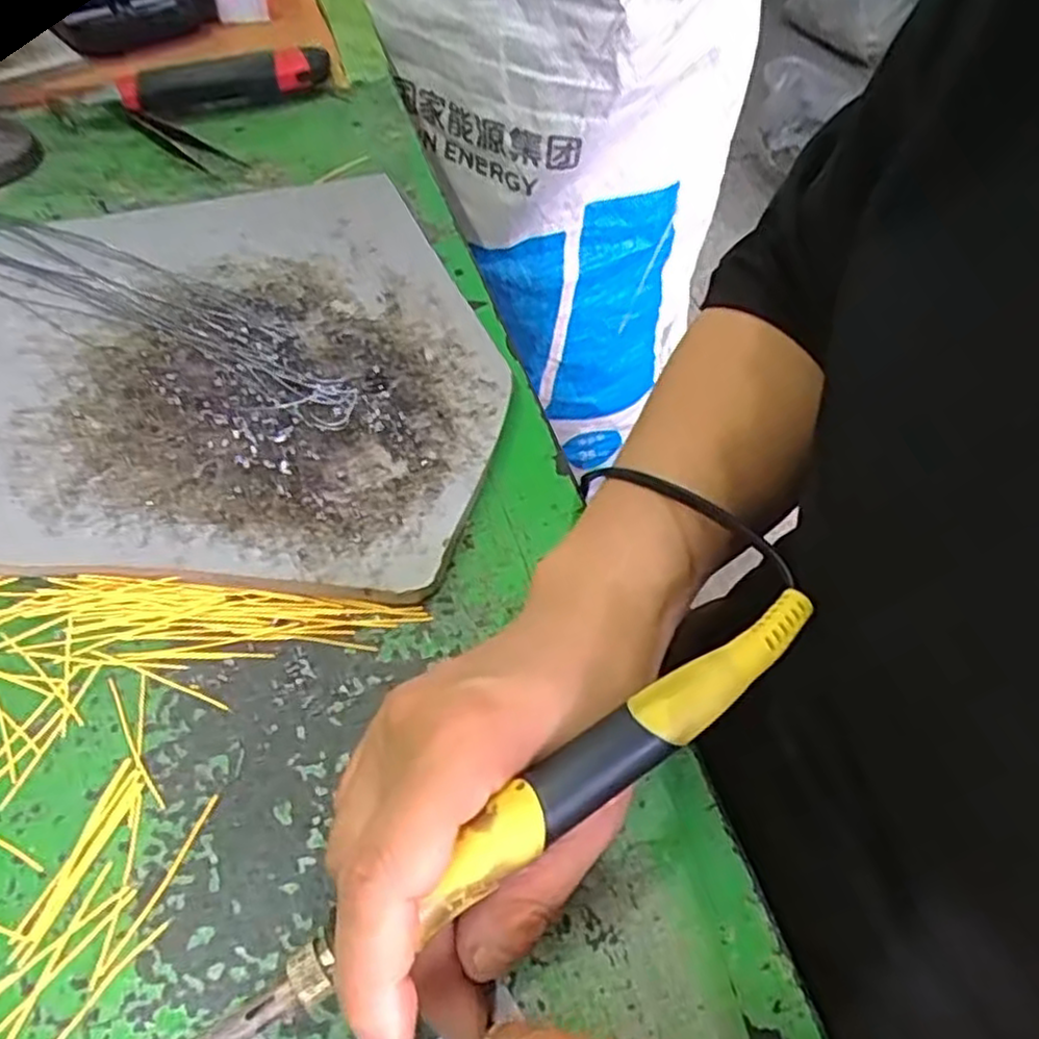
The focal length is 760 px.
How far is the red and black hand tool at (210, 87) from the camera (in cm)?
51.4
